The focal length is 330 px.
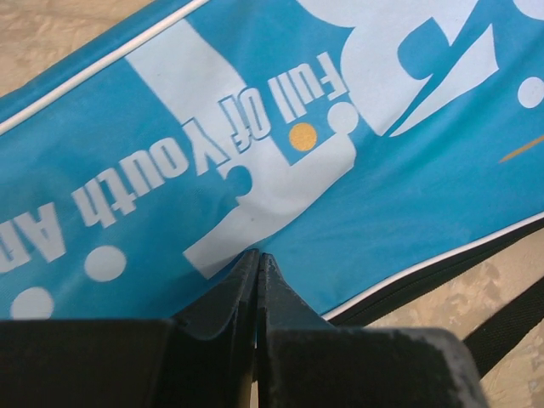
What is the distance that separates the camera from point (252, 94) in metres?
0.125

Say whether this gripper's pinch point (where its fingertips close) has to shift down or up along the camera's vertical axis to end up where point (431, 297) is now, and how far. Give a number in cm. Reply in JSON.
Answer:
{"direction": "down", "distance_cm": 2.9}

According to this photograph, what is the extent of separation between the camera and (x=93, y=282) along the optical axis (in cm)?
11.0

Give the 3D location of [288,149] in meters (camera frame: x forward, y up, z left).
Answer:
(0.131, 0.023, -0.004)

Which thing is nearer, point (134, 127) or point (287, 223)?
point (134, 127)

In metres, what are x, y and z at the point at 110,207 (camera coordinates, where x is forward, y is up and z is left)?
(0.111, 0.000, 0.056)

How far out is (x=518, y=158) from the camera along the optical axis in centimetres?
17.9

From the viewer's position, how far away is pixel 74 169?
0.110m

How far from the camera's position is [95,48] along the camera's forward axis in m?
0.120

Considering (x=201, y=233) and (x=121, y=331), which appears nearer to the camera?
(x=121, y=331)

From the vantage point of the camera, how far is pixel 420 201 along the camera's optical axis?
0.170m

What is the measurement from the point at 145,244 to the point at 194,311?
0.142 ft

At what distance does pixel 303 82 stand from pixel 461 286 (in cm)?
15.5

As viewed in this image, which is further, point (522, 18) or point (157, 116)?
point (522, 18)

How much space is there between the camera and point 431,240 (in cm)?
17.3

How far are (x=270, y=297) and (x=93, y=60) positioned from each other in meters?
0.104

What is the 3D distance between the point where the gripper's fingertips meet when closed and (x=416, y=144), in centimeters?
9.5

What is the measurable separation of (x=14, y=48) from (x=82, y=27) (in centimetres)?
2.6

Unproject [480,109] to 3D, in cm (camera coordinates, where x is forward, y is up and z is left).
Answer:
(16.8, 5.0, -10.4)

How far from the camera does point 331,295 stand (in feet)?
0.536

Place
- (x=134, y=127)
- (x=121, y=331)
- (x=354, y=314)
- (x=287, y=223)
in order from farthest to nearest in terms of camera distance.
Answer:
(x=354, y=314)
(x=287, y=223)
(x=134, y=127)
(x=121, y=331)

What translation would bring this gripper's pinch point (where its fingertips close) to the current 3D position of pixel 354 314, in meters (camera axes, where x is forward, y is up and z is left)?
(0.021, -0.031, -0.047)

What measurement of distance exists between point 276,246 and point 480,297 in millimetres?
143

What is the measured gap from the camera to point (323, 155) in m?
0.137

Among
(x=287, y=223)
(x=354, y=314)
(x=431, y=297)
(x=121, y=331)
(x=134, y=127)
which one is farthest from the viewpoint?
(x=431, y=297)

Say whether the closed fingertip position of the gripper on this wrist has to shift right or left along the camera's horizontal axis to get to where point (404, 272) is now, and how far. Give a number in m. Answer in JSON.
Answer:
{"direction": "right", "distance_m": 0.074}

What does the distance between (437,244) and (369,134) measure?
2.94 inches
